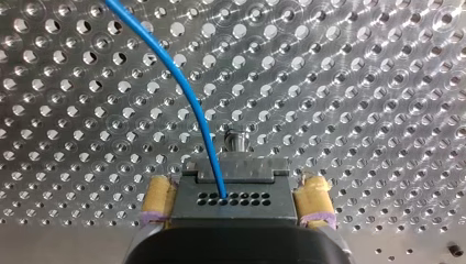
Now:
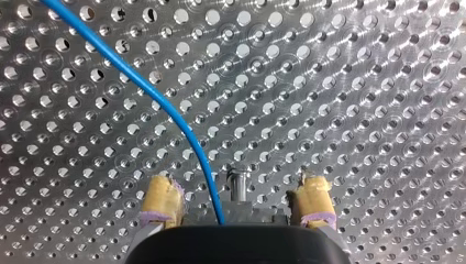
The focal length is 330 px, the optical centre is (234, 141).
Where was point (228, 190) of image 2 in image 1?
[225, 152]
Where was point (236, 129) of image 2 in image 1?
[234, 86]
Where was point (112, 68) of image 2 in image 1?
[100, 19]
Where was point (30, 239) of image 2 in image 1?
[22, 205]
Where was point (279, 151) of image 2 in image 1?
[279, 109]
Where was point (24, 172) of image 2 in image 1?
[12, 134]
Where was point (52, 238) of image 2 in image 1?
[44, 204]
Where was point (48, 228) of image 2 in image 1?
[40, 194]
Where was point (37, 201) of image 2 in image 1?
[28, 166]
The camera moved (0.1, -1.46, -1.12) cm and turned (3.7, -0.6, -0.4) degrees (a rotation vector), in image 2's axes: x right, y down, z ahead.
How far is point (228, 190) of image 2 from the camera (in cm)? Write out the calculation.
Match in image 1: (225, 152)
Lens distortion: small
Corrected for the turn = (225, 152) rotated by (-3.7, 0.6, 0.4) degrees = (228, 173)
Shift in y = 173 - 190 = -17 px
Pixels from centre = 173 - 141 = 32 px
Depth = (focal length * move down - pixels from centre * move ahead) / shift = (330 * (-1.46) - 32 * (-1.12)) / (-17) = (-481.8 - (-35.84)) / (-17) = -445.96 / (-17) = 26.2 cm
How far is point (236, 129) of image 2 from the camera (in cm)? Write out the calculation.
Match in image 1: (234, 86)
Lens distortion: small
Corrected for the turn = (234, 86) rotated by (-3.7, 0.6, 0.4) degrees = (238, 108)
Shift in y = 108 - 129 = -21 px
Pixels from centre = 108 - 141 = -33 px
Depth = (focal length * move down - pixels from centre * move ahead) / shift = (330 * (-1.46) - (-33) * (-1.12)) / (-21) = (-481.8 - 36.96) / (-21) = -518.76 / (-21) = 24.7 cm
